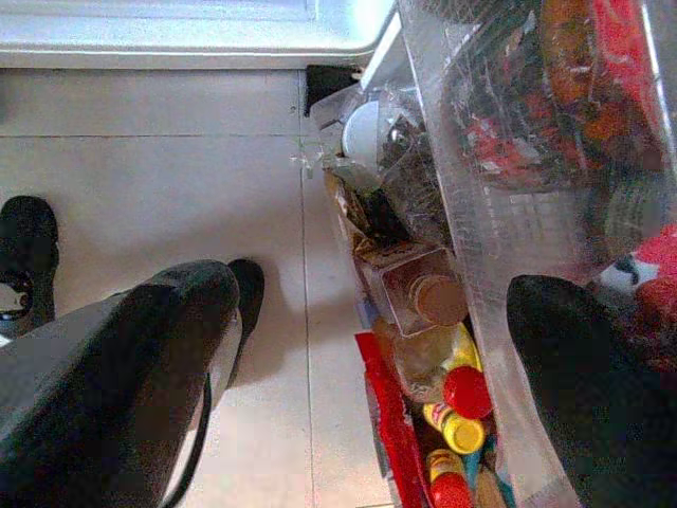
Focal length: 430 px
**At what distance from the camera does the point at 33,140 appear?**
Approx. 57.0 cm.

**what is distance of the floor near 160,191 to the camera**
Approx. 59.5 cm.

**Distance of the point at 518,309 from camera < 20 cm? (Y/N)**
Y.

